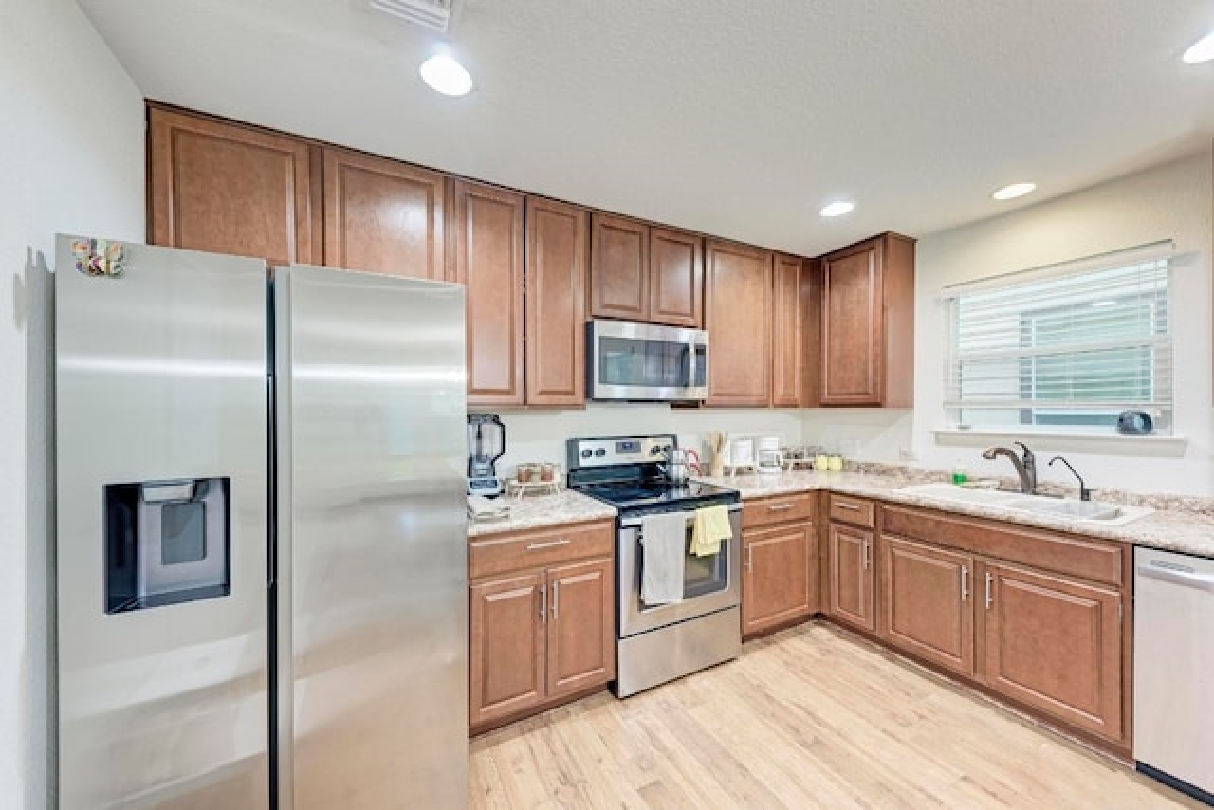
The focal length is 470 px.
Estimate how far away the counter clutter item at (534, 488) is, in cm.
247.5
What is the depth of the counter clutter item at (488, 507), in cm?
196.7
